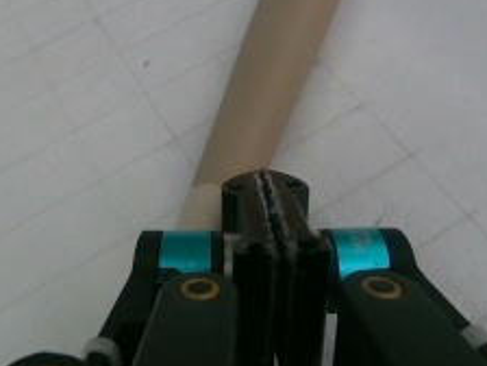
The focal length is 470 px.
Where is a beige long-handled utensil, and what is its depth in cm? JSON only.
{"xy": [298, 1], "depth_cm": 11.9}
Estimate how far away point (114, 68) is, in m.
0.147
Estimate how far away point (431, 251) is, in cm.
10.7
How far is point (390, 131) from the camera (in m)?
0.123
